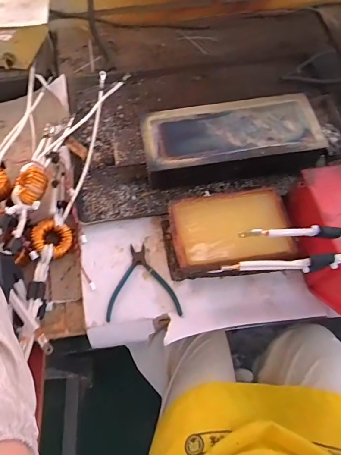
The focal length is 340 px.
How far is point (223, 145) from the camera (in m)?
0.649
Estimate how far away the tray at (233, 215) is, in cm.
60.4
